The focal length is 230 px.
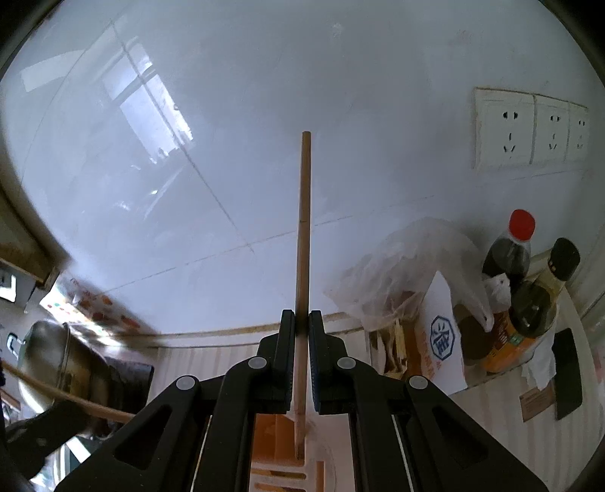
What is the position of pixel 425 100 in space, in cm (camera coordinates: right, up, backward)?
(10.3, 13.0, -14.0)

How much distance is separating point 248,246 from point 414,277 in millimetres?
194

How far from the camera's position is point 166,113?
14.9 centimetres

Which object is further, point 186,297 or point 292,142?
point 186,297

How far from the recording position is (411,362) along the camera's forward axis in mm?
226

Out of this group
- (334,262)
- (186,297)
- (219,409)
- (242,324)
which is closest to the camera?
(219,409)

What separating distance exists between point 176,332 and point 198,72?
50.7 centimetres

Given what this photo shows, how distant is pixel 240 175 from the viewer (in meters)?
0.201

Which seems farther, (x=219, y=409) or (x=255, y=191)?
(x=255, y=191)

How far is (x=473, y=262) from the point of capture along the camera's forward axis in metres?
0.232

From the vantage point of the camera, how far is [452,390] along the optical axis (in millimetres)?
155

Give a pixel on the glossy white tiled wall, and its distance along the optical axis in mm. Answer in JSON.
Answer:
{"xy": [264, 94], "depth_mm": 147}

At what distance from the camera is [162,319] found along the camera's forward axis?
42.3 cm

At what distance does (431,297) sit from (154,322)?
20.82 inches

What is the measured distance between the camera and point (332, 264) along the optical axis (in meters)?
0.288

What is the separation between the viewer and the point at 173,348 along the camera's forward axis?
505mm

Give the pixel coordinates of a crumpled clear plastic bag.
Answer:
(408, 260)

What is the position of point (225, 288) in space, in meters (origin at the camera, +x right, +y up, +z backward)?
(-0.111, -0.046, -0.329)

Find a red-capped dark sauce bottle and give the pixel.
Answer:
[510, 249]

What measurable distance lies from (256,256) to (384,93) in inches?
8.72

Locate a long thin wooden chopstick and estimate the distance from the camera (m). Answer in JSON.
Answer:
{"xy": [303, 226], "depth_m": 0.122}
